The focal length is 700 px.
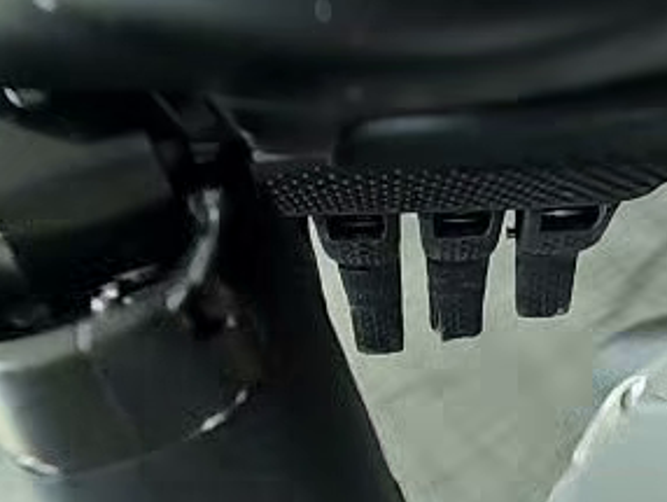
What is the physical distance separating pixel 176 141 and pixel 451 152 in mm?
24

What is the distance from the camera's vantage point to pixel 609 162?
0.067 metres

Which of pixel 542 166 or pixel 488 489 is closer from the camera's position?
pixel 542 166

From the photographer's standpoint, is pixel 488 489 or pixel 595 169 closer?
pixel 595 169

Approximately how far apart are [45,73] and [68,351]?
0.022 metres

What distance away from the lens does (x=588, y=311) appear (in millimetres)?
616

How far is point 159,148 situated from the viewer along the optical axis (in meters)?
0.065

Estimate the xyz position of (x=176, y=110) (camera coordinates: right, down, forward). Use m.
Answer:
(-0.013, -0.011, 0.063)

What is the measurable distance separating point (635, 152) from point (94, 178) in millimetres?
48

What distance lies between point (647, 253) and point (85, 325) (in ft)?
2.049

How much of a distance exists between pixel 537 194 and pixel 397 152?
0.020m

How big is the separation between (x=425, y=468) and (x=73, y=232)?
60.6 centimetres

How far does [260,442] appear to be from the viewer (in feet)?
0.229

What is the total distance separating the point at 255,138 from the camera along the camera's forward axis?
64 millimetres

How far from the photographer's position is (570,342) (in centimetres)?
61.4

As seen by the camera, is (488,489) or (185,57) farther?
(488,489)

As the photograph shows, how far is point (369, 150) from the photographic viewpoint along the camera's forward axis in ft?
0.209

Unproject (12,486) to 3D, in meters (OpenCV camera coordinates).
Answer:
(-0.368, 0.269, 0.786)

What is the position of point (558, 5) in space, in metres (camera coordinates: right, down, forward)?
(0.016, -0.017, 0.053)

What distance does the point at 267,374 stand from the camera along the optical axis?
0.070 m

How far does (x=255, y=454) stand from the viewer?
0.070 meters
